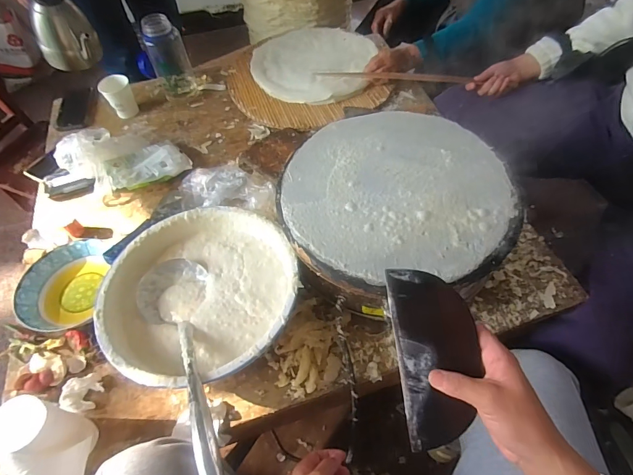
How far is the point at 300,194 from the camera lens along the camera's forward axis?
1.983ft

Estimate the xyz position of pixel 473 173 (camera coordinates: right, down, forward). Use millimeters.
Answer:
(249, -101, 594)

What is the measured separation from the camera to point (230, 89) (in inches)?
39.40

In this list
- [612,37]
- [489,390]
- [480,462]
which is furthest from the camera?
[612,37]

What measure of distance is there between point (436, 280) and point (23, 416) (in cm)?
48.7

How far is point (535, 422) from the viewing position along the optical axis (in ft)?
1.030

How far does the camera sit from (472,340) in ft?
1.188

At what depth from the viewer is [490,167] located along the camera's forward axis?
0.599 meters

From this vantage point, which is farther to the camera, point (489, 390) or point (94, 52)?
point (94, 52)

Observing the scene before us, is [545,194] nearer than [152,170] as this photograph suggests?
No

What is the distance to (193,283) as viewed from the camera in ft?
2.065

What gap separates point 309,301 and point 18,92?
2.107 m

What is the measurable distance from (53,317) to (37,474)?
10.35 inches

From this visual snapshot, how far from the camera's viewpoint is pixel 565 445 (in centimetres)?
30.9

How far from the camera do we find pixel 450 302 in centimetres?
36.5

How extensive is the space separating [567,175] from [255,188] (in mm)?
706

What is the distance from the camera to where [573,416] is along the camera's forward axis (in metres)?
0.502

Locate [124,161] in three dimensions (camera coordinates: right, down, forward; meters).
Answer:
(-0.409, -0.163, 0.824)

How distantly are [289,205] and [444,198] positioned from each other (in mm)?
238

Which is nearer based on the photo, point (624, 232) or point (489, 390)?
point (489, 390)

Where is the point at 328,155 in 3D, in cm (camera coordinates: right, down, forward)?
(2.1, -13.9, 64.1)

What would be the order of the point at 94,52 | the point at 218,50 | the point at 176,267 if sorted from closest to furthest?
the point at 176,267 → the point at 94,52 → the point at 218,50

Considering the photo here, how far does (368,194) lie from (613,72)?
1.833ft
